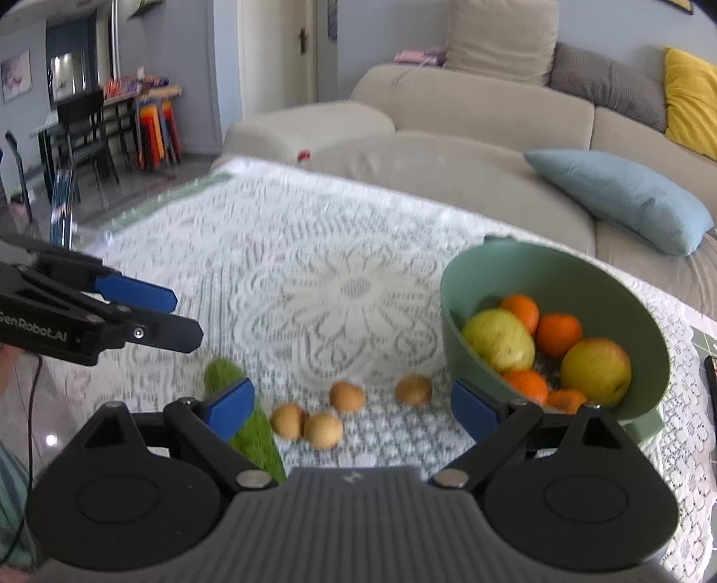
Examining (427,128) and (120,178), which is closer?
(427,128)

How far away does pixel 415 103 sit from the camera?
113.1 cm

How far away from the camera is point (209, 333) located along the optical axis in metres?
0.302

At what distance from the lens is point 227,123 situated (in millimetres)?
2078

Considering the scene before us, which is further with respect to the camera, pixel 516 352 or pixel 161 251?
pixel 161 251

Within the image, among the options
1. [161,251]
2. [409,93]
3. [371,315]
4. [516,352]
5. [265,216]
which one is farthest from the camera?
[409,93]

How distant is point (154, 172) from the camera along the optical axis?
2288 mm

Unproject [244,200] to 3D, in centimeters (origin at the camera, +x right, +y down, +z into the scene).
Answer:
(-19.7, -18.3, 56.4)

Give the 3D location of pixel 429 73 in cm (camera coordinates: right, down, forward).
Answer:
(30.3, -90.4, 108.1)

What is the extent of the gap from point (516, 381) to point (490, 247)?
0.425 ft

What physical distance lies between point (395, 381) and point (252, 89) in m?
2.679

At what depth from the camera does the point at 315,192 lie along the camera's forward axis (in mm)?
580

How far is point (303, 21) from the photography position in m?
2.167

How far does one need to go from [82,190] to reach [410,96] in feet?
10.198

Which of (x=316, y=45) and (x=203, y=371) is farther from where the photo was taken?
(x=316, y=45)

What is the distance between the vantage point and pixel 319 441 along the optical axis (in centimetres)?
20.3

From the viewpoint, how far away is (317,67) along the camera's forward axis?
2.485 meters

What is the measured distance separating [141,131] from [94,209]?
2.420 feet

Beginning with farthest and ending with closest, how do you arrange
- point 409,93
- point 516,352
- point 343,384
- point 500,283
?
point 409,93, point 500,283, point 343,384, point 516,352

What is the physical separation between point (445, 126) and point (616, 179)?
758mm

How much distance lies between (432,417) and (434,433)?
1.4 cm

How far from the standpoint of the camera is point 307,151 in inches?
33.91

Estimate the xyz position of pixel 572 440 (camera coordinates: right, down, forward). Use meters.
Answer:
(0.053, 0.033, 0.063)
